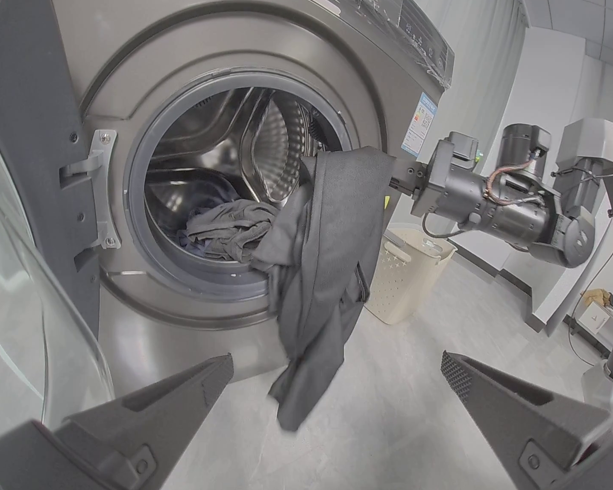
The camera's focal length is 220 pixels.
(1) From this vantage point, how far off is pixel (326, 188)?
Solution: 21.9 cm
(2) Pixel (318, 92) is how far from the camera?
Solution: 24.5 cm
(3) Please tell me the depth of pixel (198, 349) as seen from the camera.
Solution: 36.4 cm
(4) What's the distance from my viewpoint to pixel (262, 151)?
Solution: 53.9 cm
(5) does the camera sit more than 300 cm from pixel (480, 113)
Solution: no
(6) I want to know how far pixel (318, 92) is from pixel (198, 349).
Solution: 44.9 cm
